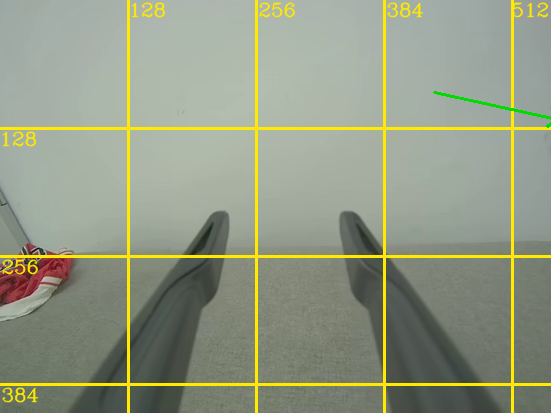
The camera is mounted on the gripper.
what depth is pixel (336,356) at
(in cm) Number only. 26.7
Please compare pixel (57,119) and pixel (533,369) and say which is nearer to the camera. pixel (533,369)
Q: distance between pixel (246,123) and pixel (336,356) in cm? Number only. 46.4
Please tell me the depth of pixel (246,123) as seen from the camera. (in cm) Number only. 58.4
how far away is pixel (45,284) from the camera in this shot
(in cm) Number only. 43.8
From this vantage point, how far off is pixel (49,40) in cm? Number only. 60.1
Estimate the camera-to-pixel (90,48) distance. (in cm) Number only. 59.1
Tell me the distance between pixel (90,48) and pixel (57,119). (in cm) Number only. 20.4
